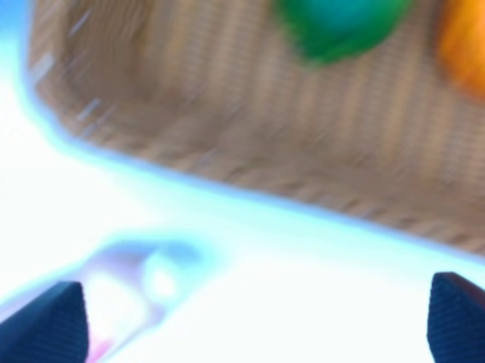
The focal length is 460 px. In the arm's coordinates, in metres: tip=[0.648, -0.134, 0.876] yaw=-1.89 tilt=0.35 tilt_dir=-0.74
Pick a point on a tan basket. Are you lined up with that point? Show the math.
Tan basket: at (191, 86)
Where the gripper would land: (212, 221)
Gap right in the image ≈ -0.010 m
Gap up in the image ≈ 0.076 m
Image right, in the arm's axes = (cos(yaw), sin(yaw)) = (cos(-1.89), sin(-1.89)) = (-0.314, -0.949)
Image up, in the arm's axes = (-sin(yaw), cos(yaw)) = (0.949, -0.314)
Move = gap right · image right + gap up · image up = -0.010 · (-0.314, -0.949) + 0.076 · (0.949, -0.314) = (0.075, -0.014) m
Goal = tip + move = (0.648, -0.134) + (0.075, -0.014) = (0.723, -0.148) m
Distance to move = √(0.075² + (-0.014)²) = 0.076 m
Lined up (within 0.02 m)? 0.076 ≥ 0.02, so no
